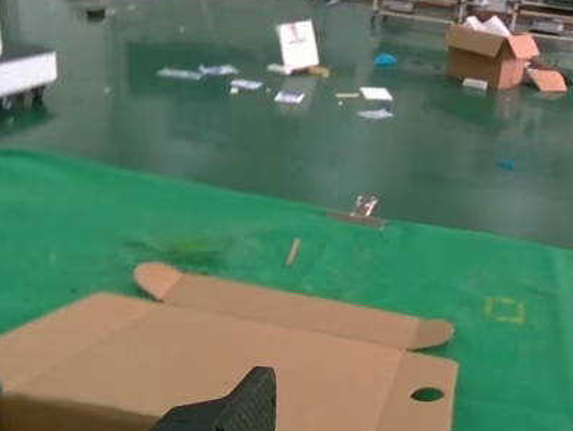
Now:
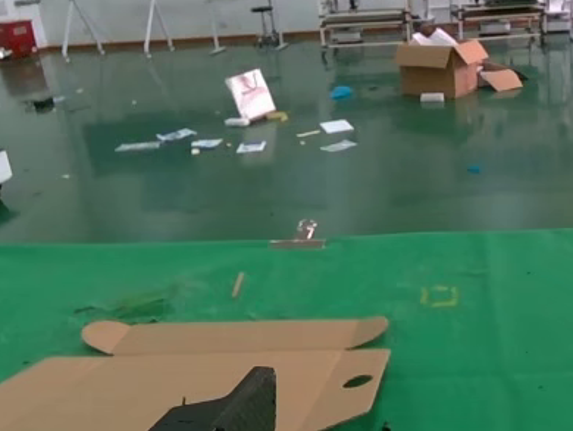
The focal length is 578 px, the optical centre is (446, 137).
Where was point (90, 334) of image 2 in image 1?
[142, 275]
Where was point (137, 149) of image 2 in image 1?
[178, 76]
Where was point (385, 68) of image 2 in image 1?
[431, 44]
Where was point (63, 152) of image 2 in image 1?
[106, 65]
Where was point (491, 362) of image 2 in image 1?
[562, 398]
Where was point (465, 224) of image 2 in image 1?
[487, 218]
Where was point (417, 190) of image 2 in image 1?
[445, 174]
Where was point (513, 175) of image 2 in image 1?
[543, 179]
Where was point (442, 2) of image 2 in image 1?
out of view
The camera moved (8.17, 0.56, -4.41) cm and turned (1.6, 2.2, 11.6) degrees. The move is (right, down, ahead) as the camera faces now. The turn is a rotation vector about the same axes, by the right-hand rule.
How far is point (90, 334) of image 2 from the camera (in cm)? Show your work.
In image 1: (142, 275)
Lens distortion: too large to triangulate
Estimated depth: about 57.4 cm
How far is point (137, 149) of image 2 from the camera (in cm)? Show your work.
In image 1: (178, 76)
Lens distortion: small
Corrected for the turn = (178, 76) rotated by (-1.6, -2.2, -11.6) degrees = (146, 149)
Disparity in x = 146 - 137 = 9 px, too small to triangulate
Estimated depth: about 388.4 cm
